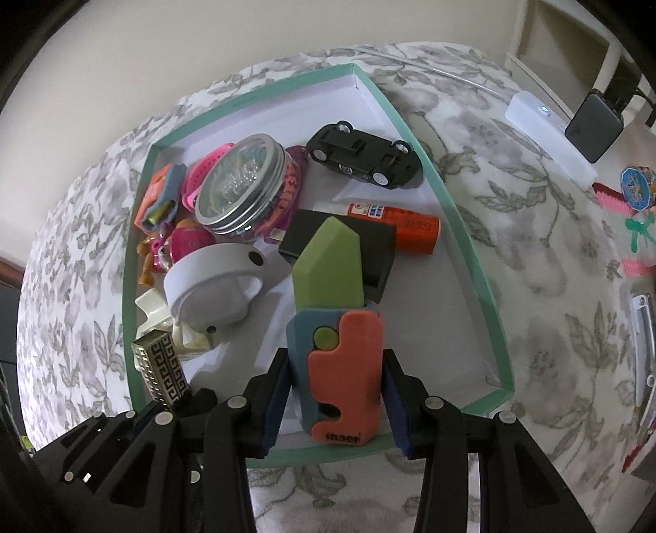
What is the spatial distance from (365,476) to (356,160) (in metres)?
0.193

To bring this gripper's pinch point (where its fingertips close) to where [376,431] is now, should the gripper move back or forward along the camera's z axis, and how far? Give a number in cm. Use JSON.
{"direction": "back", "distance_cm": 2.3}

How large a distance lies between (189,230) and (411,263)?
0.137 metres

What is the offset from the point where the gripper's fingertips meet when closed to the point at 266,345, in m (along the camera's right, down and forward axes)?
(-0.041, -0.002, 0.017)

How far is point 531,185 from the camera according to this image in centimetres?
14.8

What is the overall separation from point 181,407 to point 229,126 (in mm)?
257

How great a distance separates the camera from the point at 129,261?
155 mm

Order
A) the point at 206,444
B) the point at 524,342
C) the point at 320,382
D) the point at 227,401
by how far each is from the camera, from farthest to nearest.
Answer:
the point at 524,342, the point at 320,382, the point at 227,401, the point at 206,444

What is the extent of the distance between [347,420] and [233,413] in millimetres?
52

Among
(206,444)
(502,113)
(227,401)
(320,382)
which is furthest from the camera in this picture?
(502,113)

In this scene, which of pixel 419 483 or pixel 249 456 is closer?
pixel 249 456

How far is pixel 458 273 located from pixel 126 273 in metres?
0.238

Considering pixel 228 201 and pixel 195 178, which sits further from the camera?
pixel 195 178

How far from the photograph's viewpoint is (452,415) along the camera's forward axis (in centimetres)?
6.8

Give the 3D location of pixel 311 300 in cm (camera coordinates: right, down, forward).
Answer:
(-0.8, 0.5, 10.1)

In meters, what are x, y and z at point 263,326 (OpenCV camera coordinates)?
(-0.043, 0.023, 0.150)

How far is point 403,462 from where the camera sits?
11.9 centimetres

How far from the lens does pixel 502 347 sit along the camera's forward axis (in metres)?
0.102

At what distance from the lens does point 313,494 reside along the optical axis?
0.120 metres

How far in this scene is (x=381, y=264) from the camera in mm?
107

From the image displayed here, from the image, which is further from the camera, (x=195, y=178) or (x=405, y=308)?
(x=195, y=178)

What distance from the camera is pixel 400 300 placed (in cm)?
14.1

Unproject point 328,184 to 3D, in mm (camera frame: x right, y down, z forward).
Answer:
(-3, -73, 167)

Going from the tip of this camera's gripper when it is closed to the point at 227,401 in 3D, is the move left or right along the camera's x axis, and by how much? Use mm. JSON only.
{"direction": "left", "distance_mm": 38}

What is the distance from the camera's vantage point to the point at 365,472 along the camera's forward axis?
0.394ft

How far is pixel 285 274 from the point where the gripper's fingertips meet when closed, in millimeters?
61

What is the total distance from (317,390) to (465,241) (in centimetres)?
10.5
